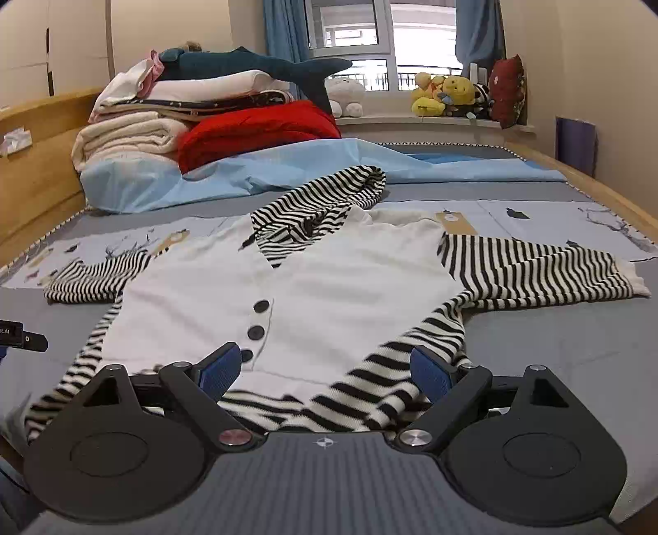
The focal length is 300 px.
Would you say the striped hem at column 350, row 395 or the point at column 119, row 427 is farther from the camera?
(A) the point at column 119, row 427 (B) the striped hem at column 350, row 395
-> (B)
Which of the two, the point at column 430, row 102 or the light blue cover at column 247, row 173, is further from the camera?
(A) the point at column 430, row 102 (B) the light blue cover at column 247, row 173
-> (A)
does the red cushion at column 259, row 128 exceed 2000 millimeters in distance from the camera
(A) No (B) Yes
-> (A)
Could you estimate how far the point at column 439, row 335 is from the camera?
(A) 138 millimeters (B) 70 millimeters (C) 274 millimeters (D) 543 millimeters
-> (C)
